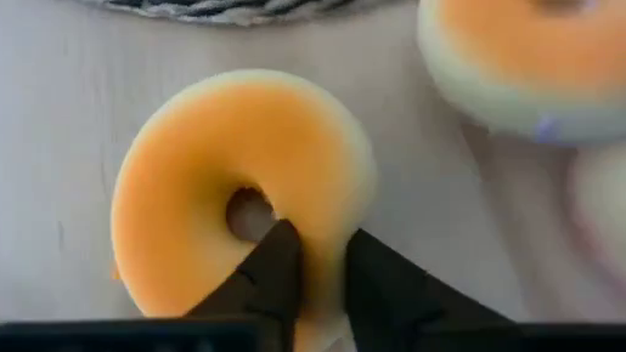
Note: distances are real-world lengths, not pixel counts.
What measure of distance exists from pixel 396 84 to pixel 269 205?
6.6cm

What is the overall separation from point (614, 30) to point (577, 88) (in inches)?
0.72

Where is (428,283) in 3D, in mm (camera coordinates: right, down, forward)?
(21, 20, 73)

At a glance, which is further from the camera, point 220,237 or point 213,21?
point 213,21

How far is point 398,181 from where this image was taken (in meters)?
0.14

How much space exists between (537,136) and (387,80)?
5.6 cm

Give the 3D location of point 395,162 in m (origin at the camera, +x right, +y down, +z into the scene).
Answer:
(0.029, -0.005, 0.142)

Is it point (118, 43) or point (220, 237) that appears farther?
point (118, 43)

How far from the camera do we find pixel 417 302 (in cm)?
6.6

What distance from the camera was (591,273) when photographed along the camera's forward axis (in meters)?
0.14

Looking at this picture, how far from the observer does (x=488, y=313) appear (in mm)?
64

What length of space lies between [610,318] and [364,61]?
11.8 cm

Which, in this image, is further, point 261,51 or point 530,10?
point 261,51

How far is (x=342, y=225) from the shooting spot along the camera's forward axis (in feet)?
0.33

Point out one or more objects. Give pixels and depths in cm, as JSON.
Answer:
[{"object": "orange donut", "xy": [242, 197], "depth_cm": 12.7}]

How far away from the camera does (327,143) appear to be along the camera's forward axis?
10.4cm

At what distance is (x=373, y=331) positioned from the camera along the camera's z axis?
3.10 inches

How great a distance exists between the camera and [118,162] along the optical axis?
0.14 m
